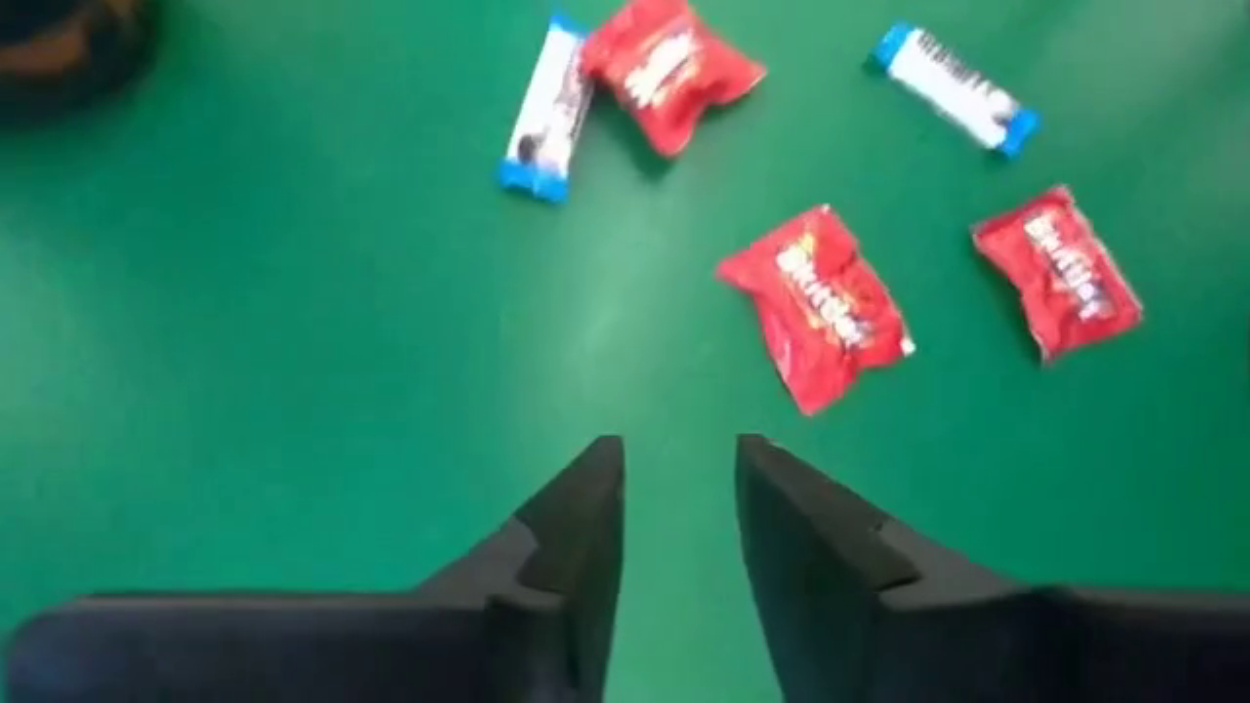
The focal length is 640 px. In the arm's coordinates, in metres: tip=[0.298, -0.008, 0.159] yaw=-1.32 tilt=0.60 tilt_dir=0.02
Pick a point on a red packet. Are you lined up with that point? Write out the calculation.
Red packet: at (831, 319)
Spot straight below the gripper: (595, 492)
Error right in the picture: about 0.109 m
Error up in the picture: about 0.079 m
Picture right, in the arm's axes = (cos(yaw), sin(yaw)) = (cos(-1.32), sin(-1.32)) = (0.248, -0.969)
Picture up, in the arm's axes = (-sin(yaw), cos(yaw)) = (0.969, 0.248)
Move = error right * picture right + error up * picture up = 0.109 * (0.248, -0.969) + 0.079 * (0.969, 0.248) = (0.104, -0.086) m
Goal = tip + move = (0.298, -0.008) + (0.104, -0.086) = (0.402, -0.094) m
Length of the move = sqrt(0.104^2 + (-0.086)^2) = 0.135 m
Lined up (within 0.02 m)? 0.135 >= 0.02, so no
